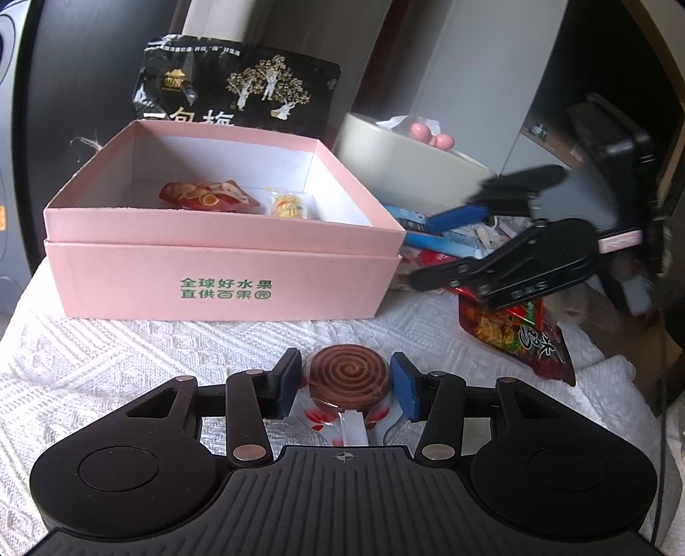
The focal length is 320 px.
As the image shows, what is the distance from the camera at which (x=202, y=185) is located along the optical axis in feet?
0.869

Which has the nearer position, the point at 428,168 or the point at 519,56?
the point at 428,168

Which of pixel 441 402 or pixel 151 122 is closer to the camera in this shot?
pixel 441 402

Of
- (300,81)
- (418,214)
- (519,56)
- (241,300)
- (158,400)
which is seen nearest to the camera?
(158,400)

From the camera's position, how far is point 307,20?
0.571 metres

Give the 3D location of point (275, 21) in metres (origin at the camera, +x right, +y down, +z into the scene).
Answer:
(-0.159, -0.607, 0.546)

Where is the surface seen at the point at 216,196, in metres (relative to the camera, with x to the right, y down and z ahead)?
(-0.110, -0.075, 0.257)

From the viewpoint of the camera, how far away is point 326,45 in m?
0.637

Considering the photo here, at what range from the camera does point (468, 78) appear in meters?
0.850

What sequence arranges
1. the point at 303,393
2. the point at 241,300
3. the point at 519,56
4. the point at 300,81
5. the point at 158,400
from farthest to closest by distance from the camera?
the point at 519,56 → the point at 300,81 → the point at 241,300 → the point at 303,393 → the point at 158,400

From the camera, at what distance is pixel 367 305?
206 millimetres

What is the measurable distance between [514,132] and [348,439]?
1246mm

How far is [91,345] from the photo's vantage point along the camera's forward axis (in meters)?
0.127

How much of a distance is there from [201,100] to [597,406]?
0.502 metres

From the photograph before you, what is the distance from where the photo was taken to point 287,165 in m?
0.318

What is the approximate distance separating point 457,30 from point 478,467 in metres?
1.145

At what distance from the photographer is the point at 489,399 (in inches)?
3.32

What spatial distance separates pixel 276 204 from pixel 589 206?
0.249m

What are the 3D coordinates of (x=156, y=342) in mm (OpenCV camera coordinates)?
(-98, 31, 146)

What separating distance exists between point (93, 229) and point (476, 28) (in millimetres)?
1163

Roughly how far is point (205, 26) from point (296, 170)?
10.64 inches

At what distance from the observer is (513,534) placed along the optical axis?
35mm

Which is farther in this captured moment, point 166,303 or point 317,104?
point 317,104
